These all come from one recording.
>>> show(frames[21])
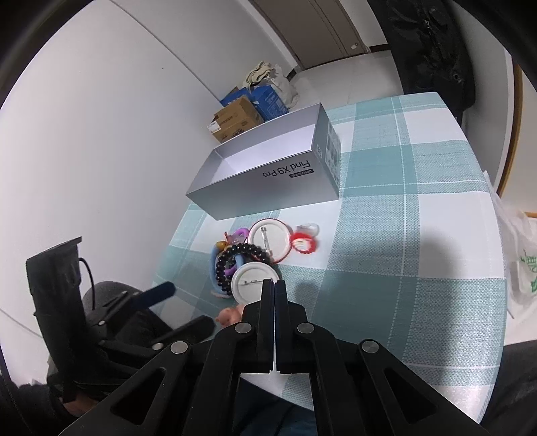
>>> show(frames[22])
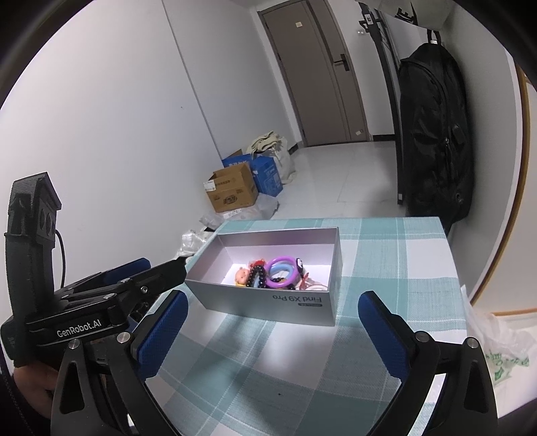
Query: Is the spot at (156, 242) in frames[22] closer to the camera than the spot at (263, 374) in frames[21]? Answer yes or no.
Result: No
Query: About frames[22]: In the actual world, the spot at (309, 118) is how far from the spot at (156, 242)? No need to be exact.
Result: About 218 cm
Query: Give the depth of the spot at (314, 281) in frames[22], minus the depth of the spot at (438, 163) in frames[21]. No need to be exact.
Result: 12 cm
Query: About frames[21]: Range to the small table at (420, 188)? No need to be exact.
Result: About 15 cm
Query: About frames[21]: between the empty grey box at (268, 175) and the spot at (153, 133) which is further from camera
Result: The spot at (153, 133)
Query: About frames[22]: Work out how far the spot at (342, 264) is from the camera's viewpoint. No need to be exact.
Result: About 27 cm
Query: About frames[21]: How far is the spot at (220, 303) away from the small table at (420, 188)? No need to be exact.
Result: About 23 cm
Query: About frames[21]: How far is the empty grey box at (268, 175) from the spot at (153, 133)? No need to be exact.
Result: About 106 cm
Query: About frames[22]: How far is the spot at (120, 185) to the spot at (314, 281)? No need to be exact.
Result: About 99 cm
